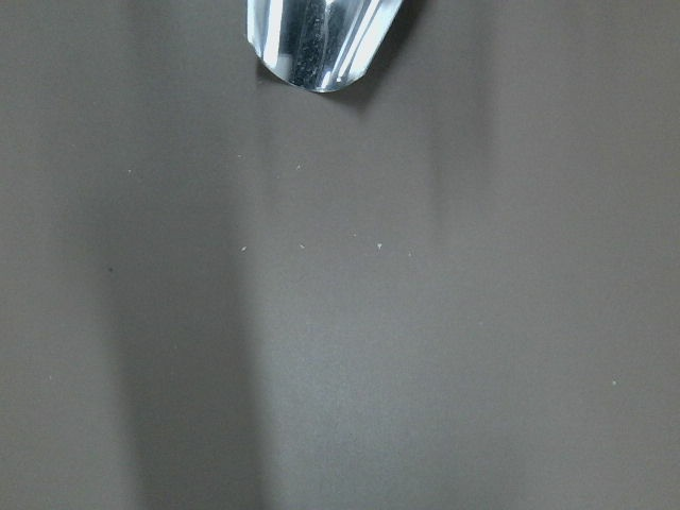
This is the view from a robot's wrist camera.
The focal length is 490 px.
**Point 553,50 is less than 60 cm from camera, true?**
yes

**Point 264,392 is less than 80 cm from camera, true?**
yes

**Point 650,362 is less than 43 cm from camera, true?**
yes

**Point 608,464 is less than 40 cm from camera, true?**
yes

